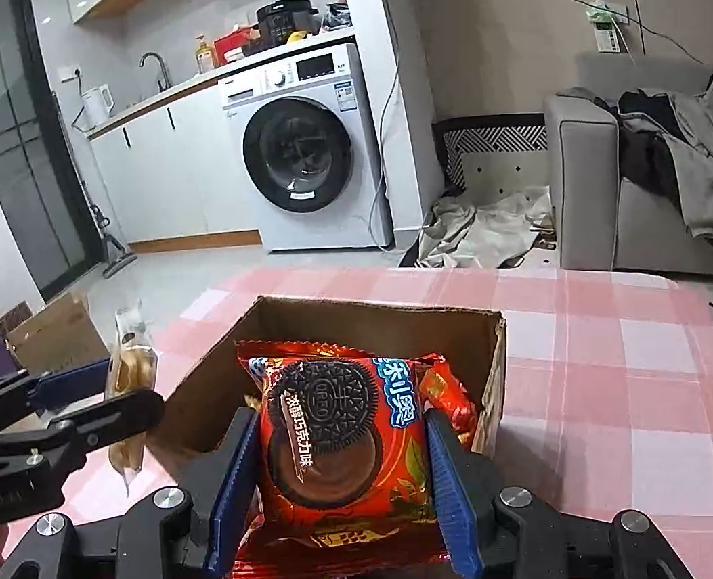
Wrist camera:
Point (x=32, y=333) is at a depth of 1.2 metres.
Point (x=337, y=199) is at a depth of 1.9 metres.
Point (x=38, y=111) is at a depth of 2.0 metres.
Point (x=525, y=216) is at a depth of 1.9 metres.
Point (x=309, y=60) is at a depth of 1.6 metres.
